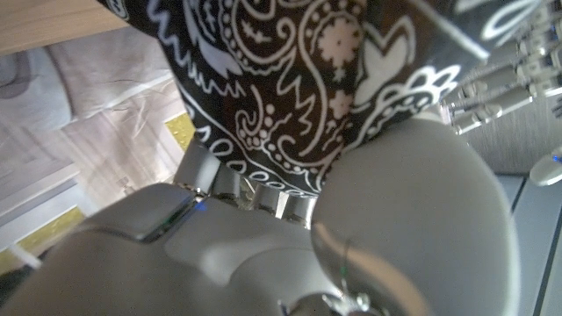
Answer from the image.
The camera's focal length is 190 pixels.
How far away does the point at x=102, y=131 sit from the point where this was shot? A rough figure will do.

35cm

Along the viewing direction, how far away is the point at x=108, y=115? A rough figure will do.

35cm

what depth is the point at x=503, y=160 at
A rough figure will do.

157cm

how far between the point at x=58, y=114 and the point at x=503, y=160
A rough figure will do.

248cm

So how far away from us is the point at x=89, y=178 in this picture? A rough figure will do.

35cm

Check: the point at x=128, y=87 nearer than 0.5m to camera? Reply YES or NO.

YES

